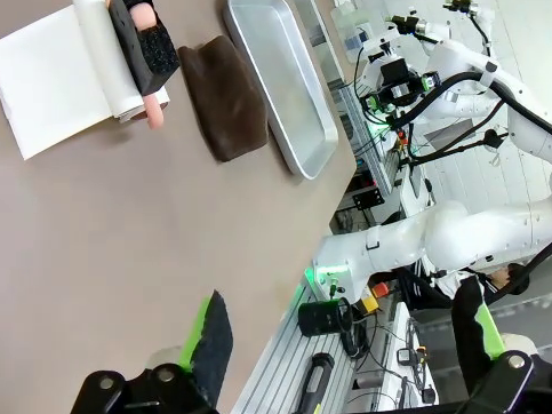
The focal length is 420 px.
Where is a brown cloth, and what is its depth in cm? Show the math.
Pixel: (230, 106)
Opposite edges: (208, 42), (245, 153)
Size in the image = √((245 − 208)² + (153 − 42)²) = 117 px
True size ≈ 16.2 cm
Depth = focal length × true size ÷ size in the image = 420 × 16.2 ÷ 117 = 58.2 cm
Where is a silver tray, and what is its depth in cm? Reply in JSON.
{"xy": [260, 20], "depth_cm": 78.5}
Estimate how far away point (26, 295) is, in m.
0.250
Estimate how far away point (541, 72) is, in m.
3.102
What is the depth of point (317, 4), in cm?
193.5
